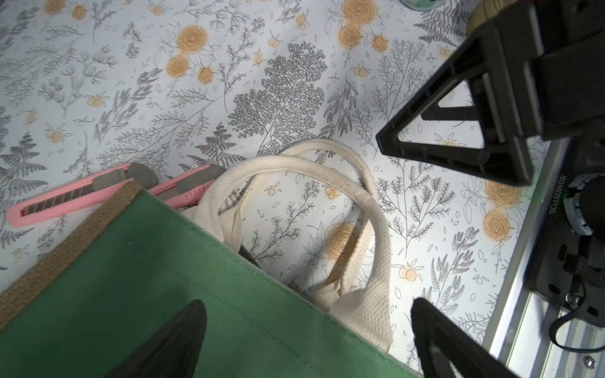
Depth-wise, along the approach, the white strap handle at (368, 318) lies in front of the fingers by 23 millimetres.
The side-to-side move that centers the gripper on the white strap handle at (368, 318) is 40 millimetres right.
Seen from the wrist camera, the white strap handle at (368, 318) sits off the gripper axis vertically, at 42 millimetres down.
